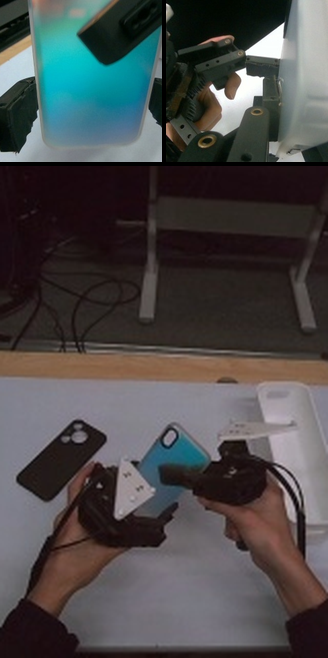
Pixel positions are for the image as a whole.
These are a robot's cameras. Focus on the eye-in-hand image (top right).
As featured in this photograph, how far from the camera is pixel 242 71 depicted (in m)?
0.441

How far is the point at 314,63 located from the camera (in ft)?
0.140

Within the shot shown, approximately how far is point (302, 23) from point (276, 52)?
0.383 m

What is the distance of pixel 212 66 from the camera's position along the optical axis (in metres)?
0.144

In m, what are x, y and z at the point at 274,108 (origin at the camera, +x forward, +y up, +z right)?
(0.077, -0.014, 0.015)

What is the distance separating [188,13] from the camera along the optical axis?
0.801 meters

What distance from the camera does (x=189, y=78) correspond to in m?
0.140

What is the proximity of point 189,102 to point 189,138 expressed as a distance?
3.1cm

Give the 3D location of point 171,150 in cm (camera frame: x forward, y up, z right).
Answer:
(11.0, -4.8, -5.1)

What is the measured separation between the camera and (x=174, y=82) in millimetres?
135

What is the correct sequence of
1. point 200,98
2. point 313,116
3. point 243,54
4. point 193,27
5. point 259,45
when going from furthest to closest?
point 193,27, point 259,45, point 200,98, point 243,54, point 313,116

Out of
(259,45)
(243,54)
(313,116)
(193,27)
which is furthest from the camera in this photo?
(193,27)

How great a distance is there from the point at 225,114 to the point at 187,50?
0.233 meters

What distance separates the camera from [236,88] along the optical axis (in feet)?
0.567

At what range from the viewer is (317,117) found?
42mm

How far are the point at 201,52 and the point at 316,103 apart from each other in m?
0.131

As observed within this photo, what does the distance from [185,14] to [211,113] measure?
2.513ft

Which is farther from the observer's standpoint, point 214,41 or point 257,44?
point 257,44

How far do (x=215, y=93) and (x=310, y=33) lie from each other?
1.325 ft

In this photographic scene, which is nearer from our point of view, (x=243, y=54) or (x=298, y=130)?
(x=298, y=130)

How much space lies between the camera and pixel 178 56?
147 mm

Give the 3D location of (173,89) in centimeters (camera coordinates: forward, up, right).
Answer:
(13.2, -0.7, -6.1)

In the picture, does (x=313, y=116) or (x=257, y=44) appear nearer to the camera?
(x=313, y=116)
